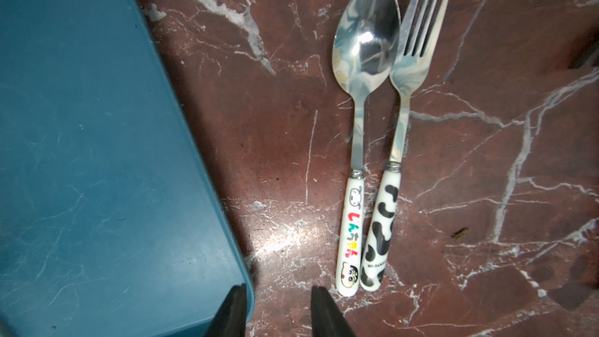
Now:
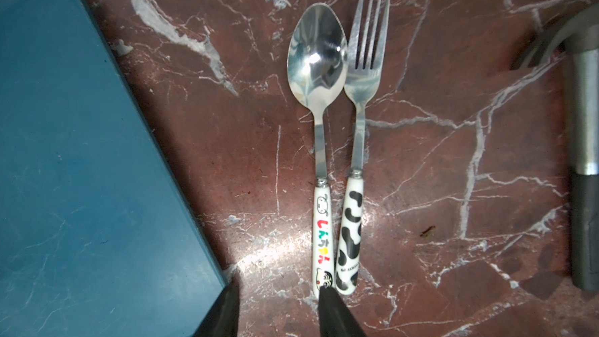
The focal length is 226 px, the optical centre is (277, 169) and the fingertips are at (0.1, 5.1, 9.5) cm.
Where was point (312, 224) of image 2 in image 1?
[342, 216]
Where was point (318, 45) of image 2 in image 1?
[372, 23]
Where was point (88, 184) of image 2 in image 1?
[110, 158]
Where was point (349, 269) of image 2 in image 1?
[376, 265]
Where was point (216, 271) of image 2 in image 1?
[238, 258]
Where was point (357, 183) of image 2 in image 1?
[395, 177]
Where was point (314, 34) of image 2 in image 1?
[370, 11]
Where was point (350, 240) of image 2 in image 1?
[381, 235]
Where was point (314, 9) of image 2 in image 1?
out of view
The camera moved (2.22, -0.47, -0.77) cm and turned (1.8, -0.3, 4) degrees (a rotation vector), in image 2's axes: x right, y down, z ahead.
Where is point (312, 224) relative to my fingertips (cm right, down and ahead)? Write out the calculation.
Match in image 1: (342, 216)
Lens distortion: small
Corrected for the turn = (342, 216) rotated by (-1.8, 0.3, -4) degrees = (347, 219)
Disparity in x = 347 - 312 = 35 px
Pixels from centre = 347 - 277 = 70 px
Depth = (focal length * move right - pixels from centre * move ahead) / disparity = (226 * 2.22 - 70 * (-0.77)) / 35 = (501.72 - (-53.9)) / 35 = 555.62 / 35 = 15.9 cm
Right of the camera ~ 2.5 cm
Down from the camera ~ 3.6 cm
Offset = (right, down, depth) - fingertips = (2.5, 3.6, 15.9) - (0.1, 5.1, 9.5) = (2.4, -1.5, 6.4) cm
Between the fingers? no
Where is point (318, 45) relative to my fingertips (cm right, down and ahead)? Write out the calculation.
Match in image 1: (372, 23)
Lens distortion: small
Corrected for the turn = (372, 23) rotated by (-1.8, 0.3, -4) degrees = (361, 26)
Disparity in x = 361 - 318 = 43 px
Pixels from centre = 361 - 277 = 84 px
Depth = (focal length * move right - pixels from centre * move ahead) / disparity = (226 * 2.22 - 84 * (-0.77)) / 43 = (501.72 - (-64.68)) / 43 = 566.4 / 43 = 13.2 cm
Right of the camera ~ 2.4 cm
Down from the camera ~ -6.8 cm
Offset = (right, down, depth) - fingertips = (2.4, -6.8, 13.2) - (0.1, 5.1, 9.5) = (2.3, -11.9, 3.7) cm
Between the fingers? no
